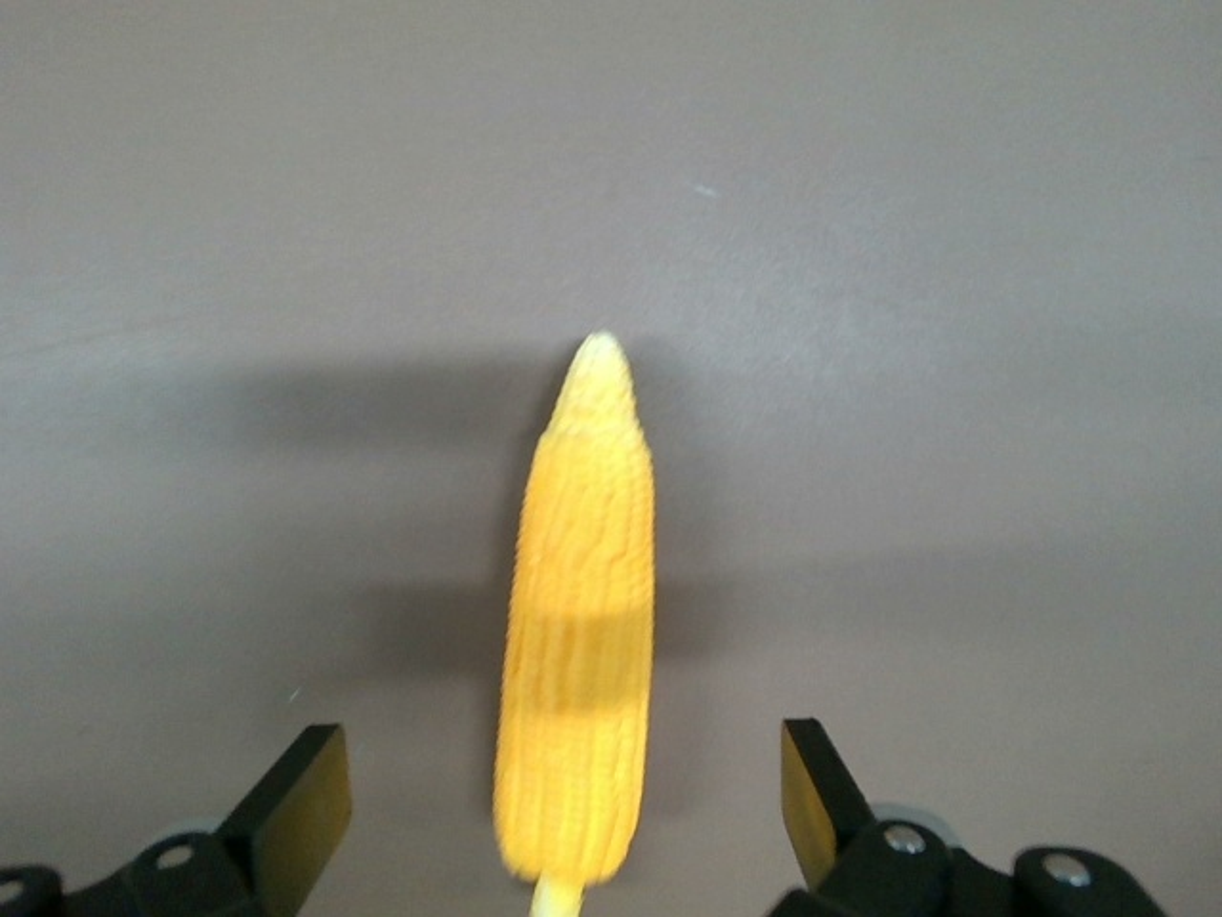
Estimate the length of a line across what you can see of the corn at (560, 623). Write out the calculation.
Physical span: about 4.5 cm
Edges: (511, 620), (652, 630)
Span in pixels = sqrt((652 - 511)^2 + (630 - 620)^2) = 141 px
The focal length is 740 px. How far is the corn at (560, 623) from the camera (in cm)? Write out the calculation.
Distance = focal length * physical span / span in pixels = 740 * 4.5 / 141 = 23.6 cm
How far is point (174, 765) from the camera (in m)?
0.272
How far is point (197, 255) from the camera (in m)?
0.252
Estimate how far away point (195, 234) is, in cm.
25.2
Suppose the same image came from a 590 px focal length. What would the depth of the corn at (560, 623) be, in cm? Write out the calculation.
Distance = focal length * physical span / span in pixels = 590 * 4.5 / 141 = 18.8 cm
